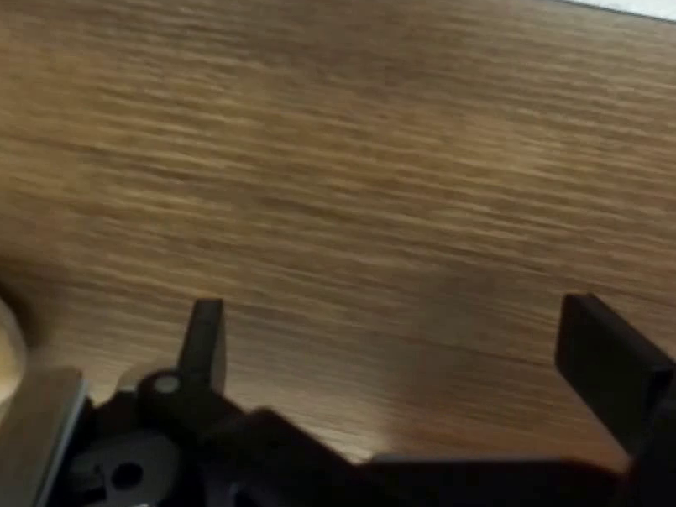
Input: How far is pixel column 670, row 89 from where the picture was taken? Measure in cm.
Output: around 18.3 cm
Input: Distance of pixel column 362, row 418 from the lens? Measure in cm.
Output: around 22.1 cm
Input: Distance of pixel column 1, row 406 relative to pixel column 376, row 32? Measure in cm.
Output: around 18.5 cm
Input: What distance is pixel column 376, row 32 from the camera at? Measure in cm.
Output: around 17.8 cm
